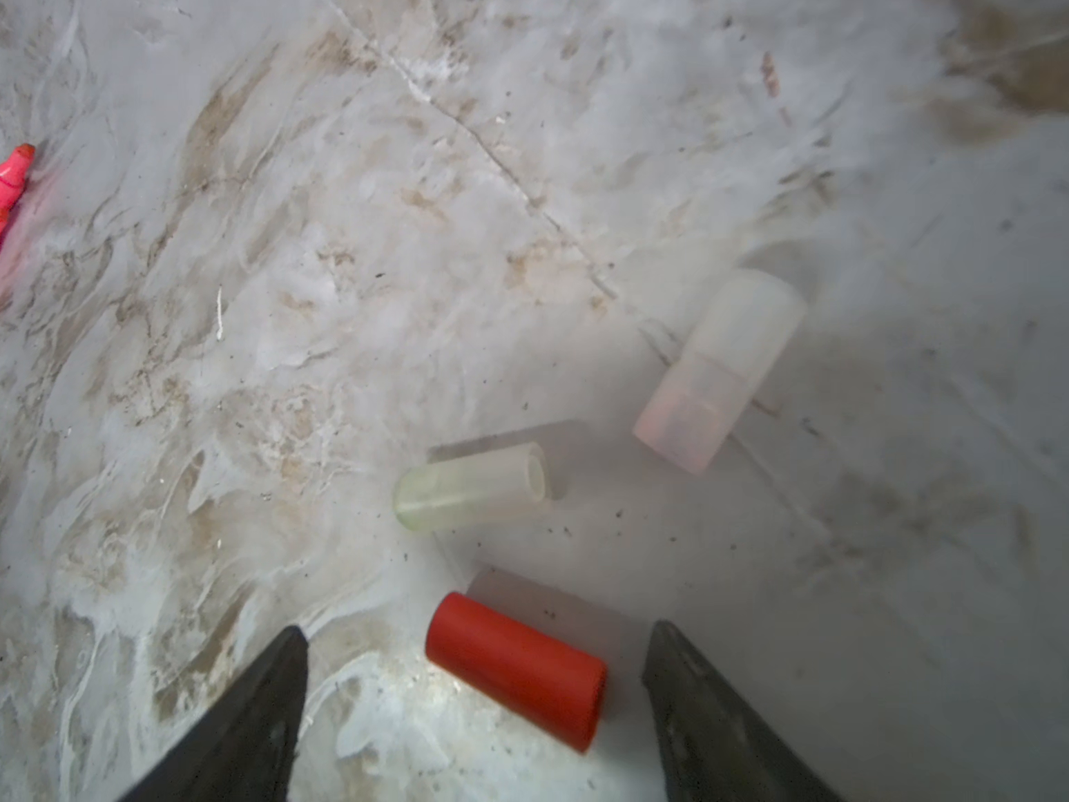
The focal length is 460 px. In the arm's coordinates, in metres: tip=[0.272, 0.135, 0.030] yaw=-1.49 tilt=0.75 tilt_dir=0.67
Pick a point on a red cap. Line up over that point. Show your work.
Red cap: pixel (517, 672)
Going straight down, the gripper lands at: (494, 639)
Gap right in the picture ≈ 0.006 m
Gap up in the picture ≈ -0.004 m
Picture right, in the arm's axes = (cos(yaw), sin(yaw)) = (cos(-1.49), sin(-1.49)) = (0.081, -0.997)
Picture up, in the arm's axes = (-sin(yaw), cos(yaw)) = (0.997, 0.081)
Move = gap right × picture right + gap up × picture up = 0.006 × (0.081, -0.997) + (-0.004) × (0.997, 0.081) = (-0.004, -0.006) m
Goal = tip + move = (0.272, 0.135) + (-0.004, -0.006) = (0.268, 0.129) m
Length of the move = √((-0.004)² + (-0.006)²) = 0.007 m
Already lined up (within 0.02 m)? 0.007 < 0.02, so yes
